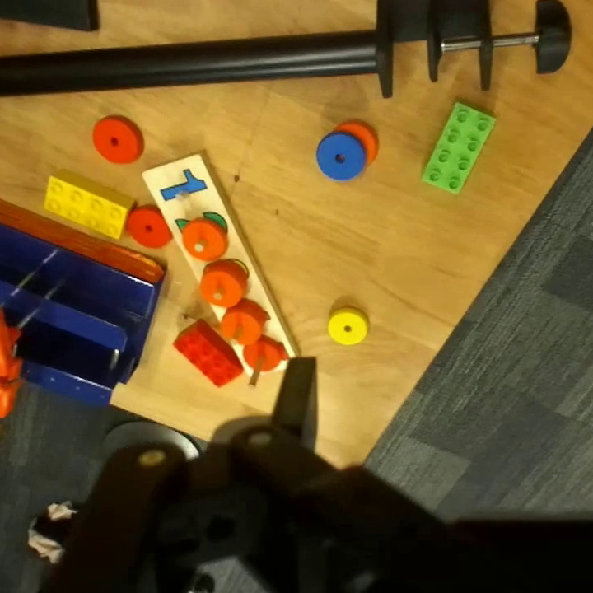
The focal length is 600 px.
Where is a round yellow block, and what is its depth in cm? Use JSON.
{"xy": [348, 322], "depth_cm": 54.9}
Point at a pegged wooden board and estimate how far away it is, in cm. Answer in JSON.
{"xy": [187, 196], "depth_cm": 49.2}
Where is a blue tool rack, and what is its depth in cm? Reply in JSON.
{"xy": [85, 332], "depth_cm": 48.9}
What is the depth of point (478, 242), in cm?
50.9
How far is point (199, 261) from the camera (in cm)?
52.8
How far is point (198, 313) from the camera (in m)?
0.57
